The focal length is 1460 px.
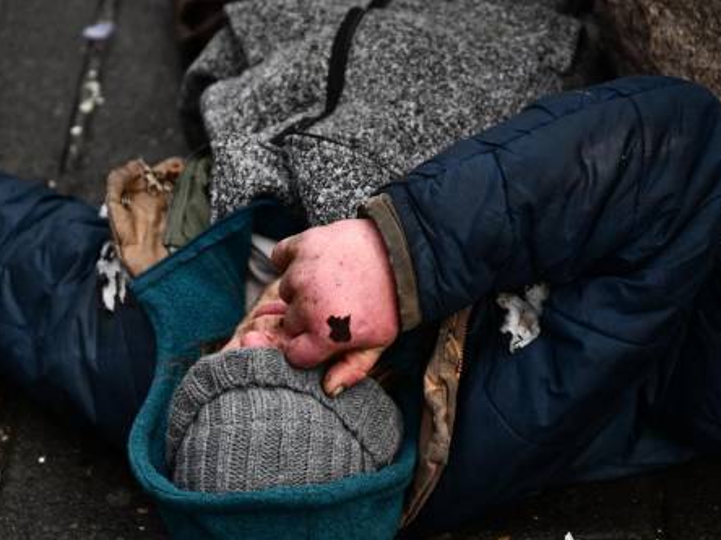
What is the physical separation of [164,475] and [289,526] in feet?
0.64

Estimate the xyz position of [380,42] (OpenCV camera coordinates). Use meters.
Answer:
(0.03, -0.38, 2.48)

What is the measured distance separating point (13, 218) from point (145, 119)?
59 centimetres

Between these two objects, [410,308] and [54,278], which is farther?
[54,278]

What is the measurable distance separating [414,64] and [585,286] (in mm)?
524

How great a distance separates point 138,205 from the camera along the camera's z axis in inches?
97.8

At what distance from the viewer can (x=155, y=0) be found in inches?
137

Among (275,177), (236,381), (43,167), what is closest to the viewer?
(236,381)

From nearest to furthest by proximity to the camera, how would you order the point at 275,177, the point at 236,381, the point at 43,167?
the point at 236,381 → the point at 275,177 → the point at 43,167

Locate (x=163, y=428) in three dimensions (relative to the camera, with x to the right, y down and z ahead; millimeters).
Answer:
(-285, 230, 2100)

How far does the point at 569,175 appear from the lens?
2081mm

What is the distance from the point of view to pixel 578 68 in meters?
2.61

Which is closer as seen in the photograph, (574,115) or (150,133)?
(574,115)

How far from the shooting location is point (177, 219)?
2.41 meters

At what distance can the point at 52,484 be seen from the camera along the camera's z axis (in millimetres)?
2457

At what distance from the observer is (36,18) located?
342cm

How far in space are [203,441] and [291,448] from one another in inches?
4.6

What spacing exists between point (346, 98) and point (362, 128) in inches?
5.0

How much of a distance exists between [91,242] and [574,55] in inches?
35.8

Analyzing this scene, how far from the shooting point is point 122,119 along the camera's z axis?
316 cm

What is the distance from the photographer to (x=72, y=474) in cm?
247

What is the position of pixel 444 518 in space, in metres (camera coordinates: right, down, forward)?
(0.13, 0.38, 2.27)

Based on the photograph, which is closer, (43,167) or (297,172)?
(297,172)
